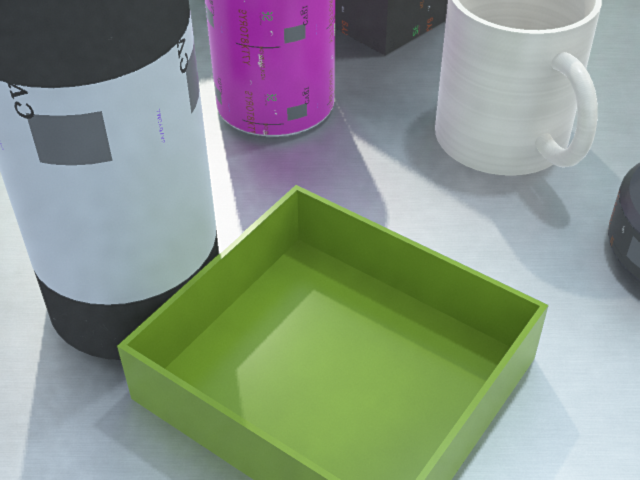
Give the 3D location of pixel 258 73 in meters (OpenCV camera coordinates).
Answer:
(-0.035, -0.094, 0.509)

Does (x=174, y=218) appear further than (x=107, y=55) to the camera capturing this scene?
Yes

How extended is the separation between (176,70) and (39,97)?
0.052m

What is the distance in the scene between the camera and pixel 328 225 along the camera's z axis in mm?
456

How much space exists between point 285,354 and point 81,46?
0.179 meters

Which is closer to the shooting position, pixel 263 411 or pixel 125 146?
pixel 125 146

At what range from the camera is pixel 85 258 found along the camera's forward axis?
37.8cm

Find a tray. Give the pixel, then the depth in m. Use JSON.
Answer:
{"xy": [333, 350], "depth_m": 0.426}

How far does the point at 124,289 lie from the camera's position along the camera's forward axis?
0.393 m

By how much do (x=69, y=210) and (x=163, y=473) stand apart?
0.118 meters

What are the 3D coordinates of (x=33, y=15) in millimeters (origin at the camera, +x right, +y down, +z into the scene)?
(-94, -74, 297)

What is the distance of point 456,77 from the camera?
1.626 ft

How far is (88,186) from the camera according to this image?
350 mm

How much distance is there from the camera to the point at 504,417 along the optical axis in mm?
402

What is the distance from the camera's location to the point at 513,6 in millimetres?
528

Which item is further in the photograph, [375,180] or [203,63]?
[203,63]

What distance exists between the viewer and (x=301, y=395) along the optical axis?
1.338 ft

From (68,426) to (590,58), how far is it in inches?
16.13
